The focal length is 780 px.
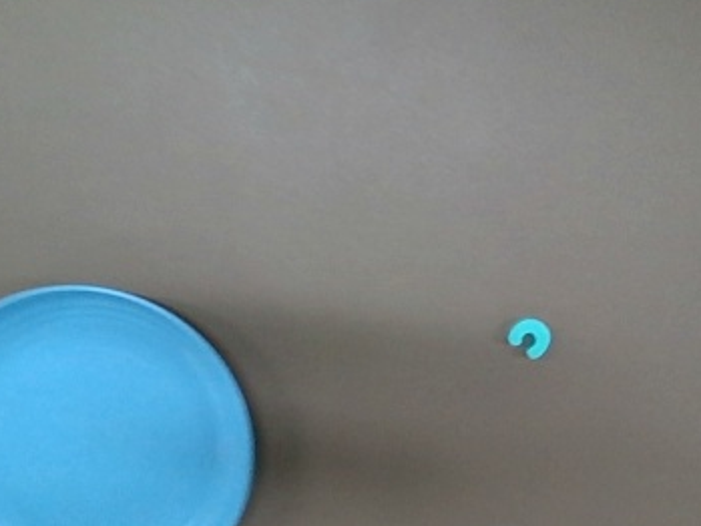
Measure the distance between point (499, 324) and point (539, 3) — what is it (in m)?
0.19

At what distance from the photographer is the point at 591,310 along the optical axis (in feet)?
1.56

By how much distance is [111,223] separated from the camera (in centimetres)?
46.3

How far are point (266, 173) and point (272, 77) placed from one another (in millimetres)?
56

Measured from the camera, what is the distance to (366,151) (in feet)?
1.52

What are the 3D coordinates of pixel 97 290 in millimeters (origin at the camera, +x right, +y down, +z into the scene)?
(-144, 16, 444)

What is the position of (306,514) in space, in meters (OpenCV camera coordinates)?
(-0.028, 0.159, 0.483)

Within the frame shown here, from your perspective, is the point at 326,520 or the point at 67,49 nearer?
the point at 67,49

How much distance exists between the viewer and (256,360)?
1.552ft

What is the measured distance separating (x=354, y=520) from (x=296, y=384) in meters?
0.10

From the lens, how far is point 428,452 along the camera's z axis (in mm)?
482

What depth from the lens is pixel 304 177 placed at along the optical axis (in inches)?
18.28

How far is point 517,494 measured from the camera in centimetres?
48.6

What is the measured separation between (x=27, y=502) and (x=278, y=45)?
314mm

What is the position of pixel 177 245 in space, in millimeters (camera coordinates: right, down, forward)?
(-102, -10, 465)

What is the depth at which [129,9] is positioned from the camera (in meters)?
0.45

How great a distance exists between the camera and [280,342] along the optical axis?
47.3 centimetres

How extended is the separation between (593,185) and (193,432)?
28.4 centimetres

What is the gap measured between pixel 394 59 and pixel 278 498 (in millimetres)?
276
